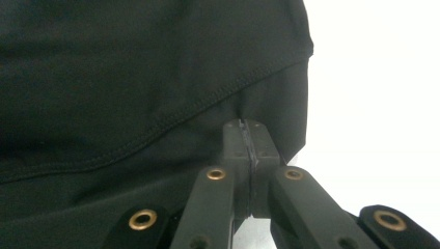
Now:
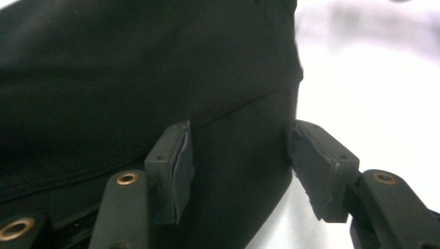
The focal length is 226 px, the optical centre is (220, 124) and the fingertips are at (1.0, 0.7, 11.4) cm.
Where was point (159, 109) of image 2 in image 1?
[166, 89]
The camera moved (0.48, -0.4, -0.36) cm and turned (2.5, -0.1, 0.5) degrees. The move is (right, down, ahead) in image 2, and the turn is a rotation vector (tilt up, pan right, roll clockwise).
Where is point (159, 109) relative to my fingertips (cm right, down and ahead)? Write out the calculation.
In image 1: (166, 89)
Lens distortion: small
Corrected for the turn = (166, 89) rotated by (-2.5, 0.1, -0.5) degrees = (166, 100)
Disparity in y = 100 - 109 = -9 px, too small to triangulate
Depth: about 11.0 cm
Right of the camera = (x - centre x) * depth / focal length = (159 - 220) * 11.0 / 226 = -3.0 cm
Down from the camera = (y - centre y) * depth / focal length = (109 - 124) * 11.0 / 226 = -0.7 cm
Offset = (right, down, depth) - fingertips = (-3.0, -0.7, 11.0) - (1.0, 0.7, 11.4) = (-4.0, -1.4, -0.4) cm
Between the fingers? maybe
